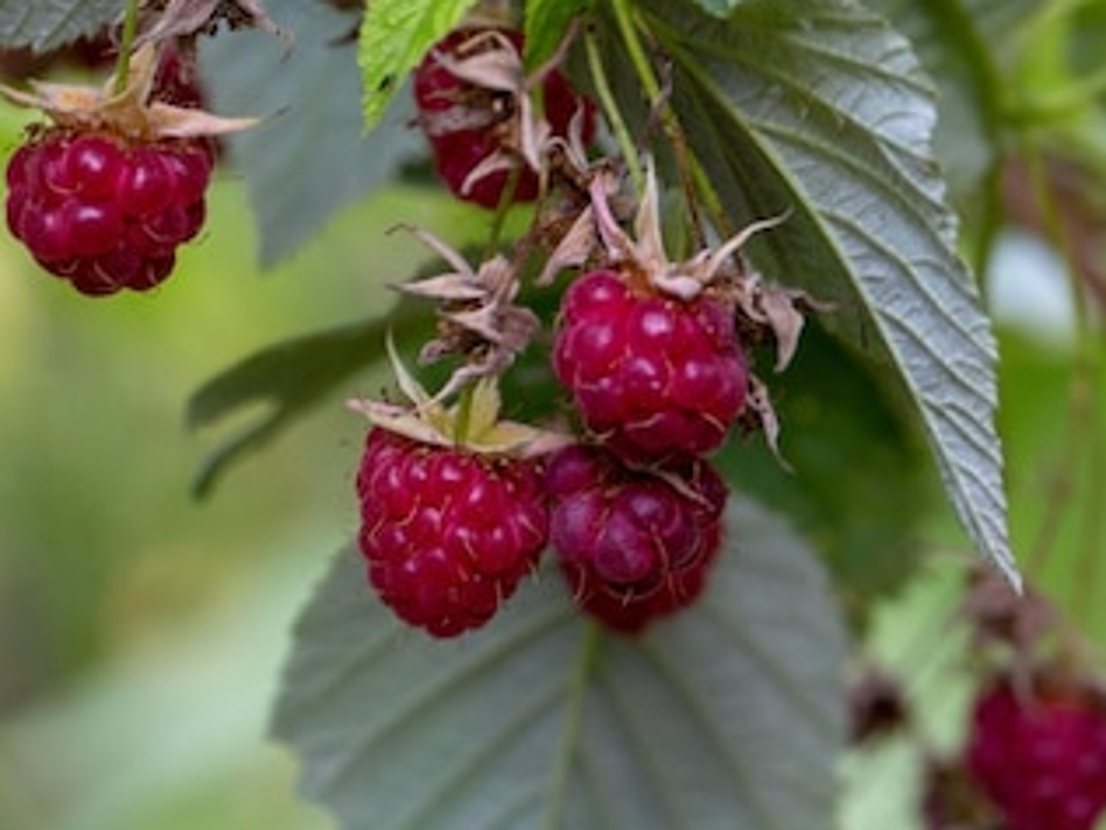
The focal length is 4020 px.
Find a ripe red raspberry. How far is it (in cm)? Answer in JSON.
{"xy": [446, 530], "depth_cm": 38.8}
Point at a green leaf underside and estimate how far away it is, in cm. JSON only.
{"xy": [841, 190], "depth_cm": 38.8}
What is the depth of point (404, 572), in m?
0.388
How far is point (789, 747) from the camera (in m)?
0.495
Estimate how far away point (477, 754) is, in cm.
49.1
